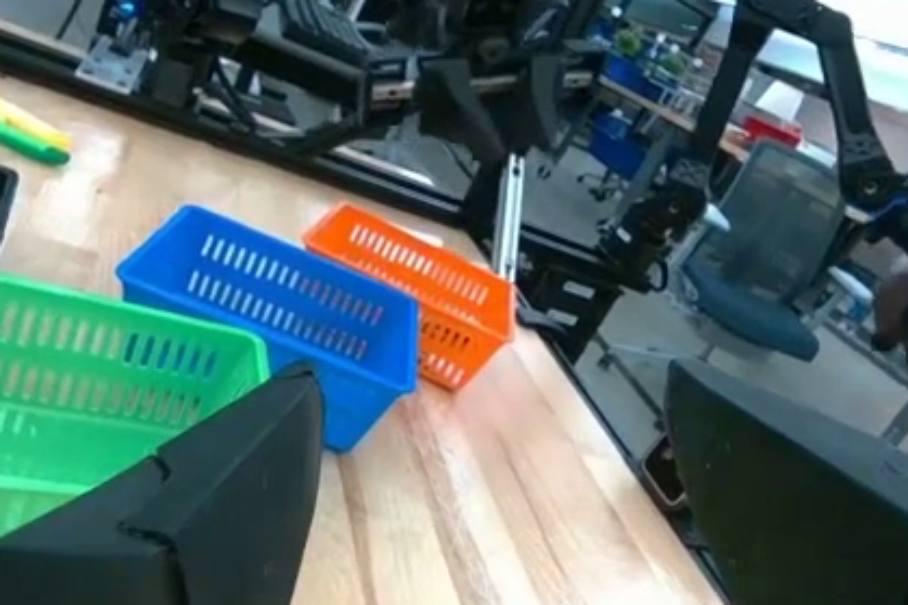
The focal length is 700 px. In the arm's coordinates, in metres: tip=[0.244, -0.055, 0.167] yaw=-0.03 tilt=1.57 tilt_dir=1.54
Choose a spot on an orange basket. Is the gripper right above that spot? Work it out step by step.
Orange basket: pixel (471, 332)
Spot straight below the gripper: below the image
Gap right in the image ≈ 0.077 m
Gap up in the image ≈ 0.321 m
Image right, in the arm's axes = (cos(yaw), sin(yaw)) = (cos(-0.03), sin(-0.03)) = (1.000, -0.030)
Image up, in the arm's axes = (-sin(yaw), cos(yaw)) = (0.030, 1.000)
Move = gap right × image right + gap up × image up = 0.077 × (1.000, -0.030) + 0.321 × (0.030, 1.000) = (0.087, 0.319) m
Goal = tip + move = (0.244, -0.055) + (0.087, 0.319) = (0.331, 0.264) m
Distance to move = √(0.087² + 0.319²) = 0.331 m
Lined up (within 0.02 m)? 0.331 ≥ 0.02, so no
